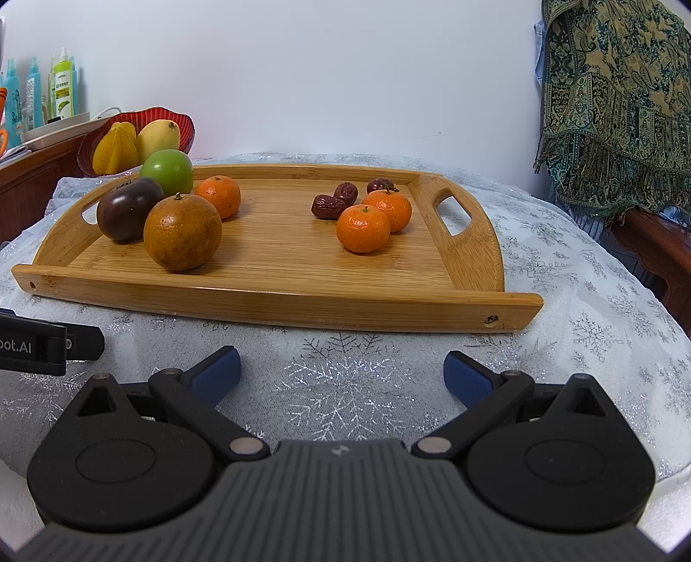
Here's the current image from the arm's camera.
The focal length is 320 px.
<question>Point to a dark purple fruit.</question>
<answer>(x=127, y=214)</answer>
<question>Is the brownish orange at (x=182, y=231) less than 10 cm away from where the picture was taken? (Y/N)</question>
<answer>N</answer>
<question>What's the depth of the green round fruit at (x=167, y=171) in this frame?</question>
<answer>about 26.7 cm</answer>
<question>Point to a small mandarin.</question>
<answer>(x=218, y=196)</answer>
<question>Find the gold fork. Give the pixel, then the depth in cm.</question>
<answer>I can't tell, because I don't see any gold fork.</answer>
